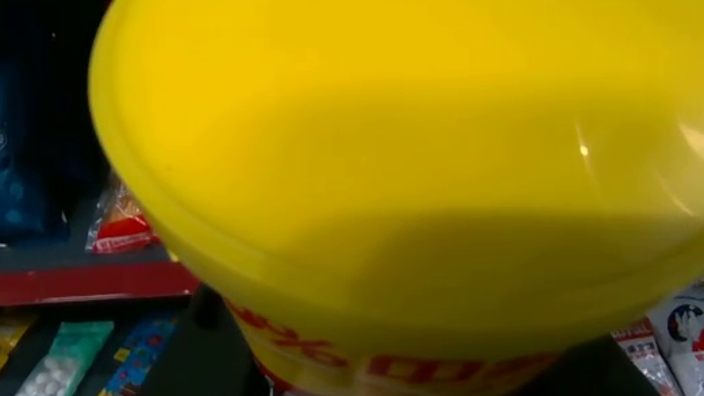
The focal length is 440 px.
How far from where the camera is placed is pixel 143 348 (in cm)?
79.9

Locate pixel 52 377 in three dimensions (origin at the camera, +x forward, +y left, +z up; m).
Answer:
(0.782, 0.562, -0.337)

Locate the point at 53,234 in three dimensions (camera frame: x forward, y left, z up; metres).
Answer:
(0.520, 0.367, -0.045)

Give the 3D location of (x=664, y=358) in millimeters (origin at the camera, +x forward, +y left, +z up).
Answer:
(657, -471, -243)

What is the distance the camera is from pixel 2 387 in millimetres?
818

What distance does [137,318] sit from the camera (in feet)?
2.834

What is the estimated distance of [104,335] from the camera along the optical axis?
2.775ft

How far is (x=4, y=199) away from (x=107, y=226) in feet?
0.451

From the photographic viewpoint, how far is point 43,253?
0.498 meters

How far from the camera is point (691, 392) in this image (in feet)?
2.033

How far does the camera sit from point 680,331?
66.1cm

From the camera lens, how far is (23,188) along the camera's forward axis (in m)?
0.499

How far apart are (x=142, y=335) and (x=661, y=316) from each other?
2.953 ft

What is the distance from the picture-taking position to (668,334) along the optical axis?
0.664 metres

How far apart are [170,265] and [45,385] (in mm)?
579
